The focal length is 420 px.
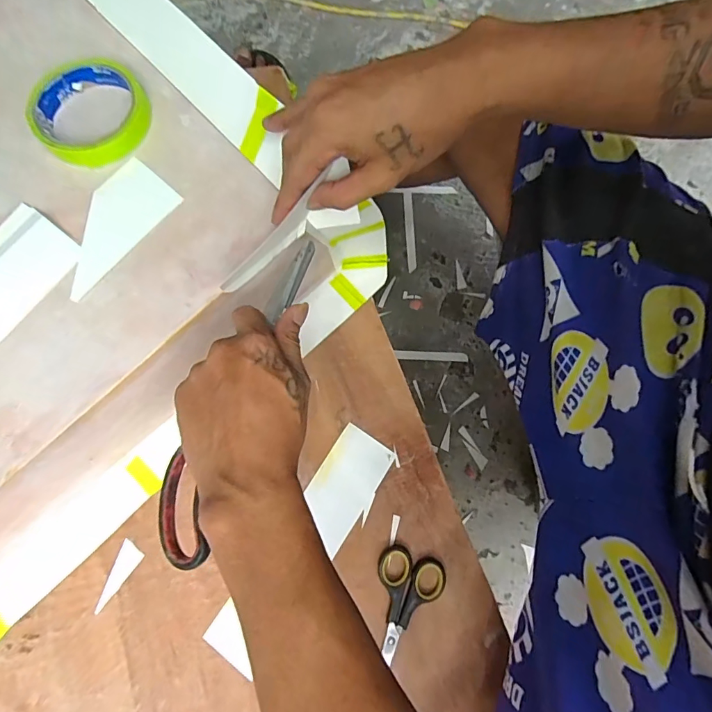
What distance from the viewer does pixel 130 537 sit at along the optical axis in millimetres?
413

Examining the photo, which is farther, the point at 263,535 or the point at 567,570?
the point at 567,570

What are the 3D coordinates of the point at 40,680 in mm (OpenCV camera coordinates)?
(-289, 297, 389)

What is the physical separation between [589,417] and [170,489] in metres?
0.319

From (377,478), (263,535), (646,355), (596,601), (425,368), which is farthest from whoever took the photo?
(425,368)

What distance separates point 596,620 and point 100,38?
2.009ft

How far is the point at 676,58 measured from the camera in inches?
9.10

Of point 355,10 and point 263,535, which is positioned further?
point 355,10

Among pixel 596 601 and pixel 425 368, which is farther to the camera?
pixel 425 368

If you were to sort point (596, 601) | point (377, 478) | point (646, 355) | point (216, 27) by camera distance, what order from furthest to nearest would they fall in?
point (216, 27)
point (377, 478)
point (646, 355)
point (596, 601)

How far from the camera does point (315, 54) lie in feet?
2.781

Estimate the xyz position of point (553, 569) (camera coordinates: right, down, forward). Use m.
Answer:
(0.153, 0.165, 0.329)

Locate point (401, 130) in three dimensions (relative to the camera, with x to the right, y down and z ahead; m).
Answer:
(0.025, -0.126, 0.237)

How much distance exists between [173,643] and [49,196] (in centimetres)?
40.5

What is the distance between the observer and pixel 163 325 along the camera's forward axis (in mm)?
316

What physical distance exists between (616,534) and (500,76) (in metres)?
0.314

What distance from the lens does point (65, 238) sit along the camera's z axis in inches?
12.93

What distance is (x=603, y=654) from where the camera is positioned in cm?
28.5

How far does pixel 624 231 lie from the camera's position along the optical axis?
1.221 ft

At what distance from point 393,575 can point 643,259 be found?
353 millimetres

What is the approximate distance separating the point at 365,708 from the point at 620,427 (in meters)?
0.266

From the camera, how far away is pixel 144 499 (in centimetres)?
41.9

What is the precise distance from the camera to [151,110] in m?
0.358
